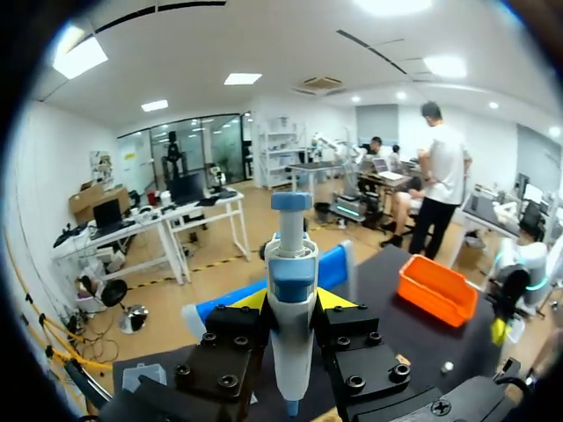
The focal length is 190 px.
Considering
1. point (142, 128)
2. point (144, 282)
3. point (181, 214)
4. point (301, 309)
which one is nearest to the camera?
point (301, 309)

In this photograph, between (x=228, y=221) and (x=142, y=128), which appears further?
(x=142, y=128)

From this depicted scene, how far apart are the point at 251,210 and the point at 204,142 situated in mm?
3097

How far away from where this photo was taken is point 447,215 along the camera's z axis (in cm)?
121.5

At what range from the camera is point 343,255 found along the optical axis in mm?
325

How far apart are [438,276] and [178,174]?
313.7 cm

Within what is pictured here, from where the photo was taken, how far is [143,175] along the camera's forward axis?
4.05m

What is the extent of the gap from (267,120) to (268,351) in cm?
479.1

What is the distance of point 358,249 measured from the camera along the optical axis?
2123mm

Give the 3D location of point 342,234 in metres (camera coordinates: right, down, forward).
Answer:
(0.702, 0.193, 2.466)

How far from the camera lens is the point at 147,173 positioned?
4.10 meters

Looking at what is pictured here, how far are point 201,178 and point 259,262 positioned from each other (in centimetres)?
112.9

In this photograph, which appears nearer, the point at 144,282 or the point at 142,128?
the point at 144,282

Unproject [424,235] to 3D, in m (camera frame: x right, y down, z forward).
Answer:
(1.215, 0.137, 1.385)

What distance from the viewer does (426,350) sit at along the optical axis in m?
0.30

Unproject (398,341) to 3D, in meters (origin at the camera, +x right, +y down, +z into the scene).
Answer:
(0.286, 0.323, 0.356)

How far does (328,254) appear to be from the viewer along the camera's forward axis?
312mm

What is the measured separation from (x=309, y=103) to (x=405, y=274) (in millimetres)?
5361

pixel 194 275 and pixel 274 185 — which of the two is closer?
pixel 194 275

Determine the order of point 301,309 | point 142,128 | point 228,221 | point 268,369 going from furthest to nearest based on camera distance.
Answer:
point 142,128
point 228,221
point 268,369
point 301,309

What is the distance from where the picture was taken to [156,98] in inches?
95.78

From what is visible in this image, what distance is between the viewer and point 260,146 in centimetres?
445.9

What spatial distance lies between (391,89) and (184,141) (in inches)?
217.27
